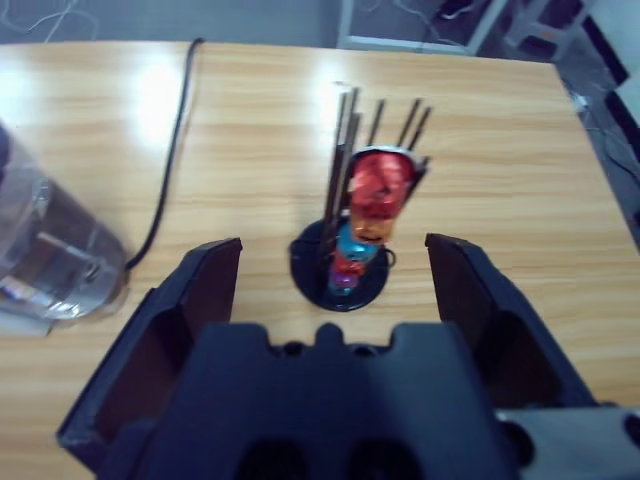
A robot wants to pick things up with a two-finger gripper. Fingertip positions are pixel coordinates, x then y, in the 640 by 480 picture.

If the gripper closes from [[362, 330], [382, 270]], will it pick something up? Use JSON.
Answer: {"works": false, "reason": "slips"}

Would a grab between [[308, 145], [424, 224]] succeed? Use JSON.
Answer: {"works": true}

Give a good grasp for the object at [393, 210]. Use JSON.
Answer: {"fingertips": [[312, 152], [431, 195]]}

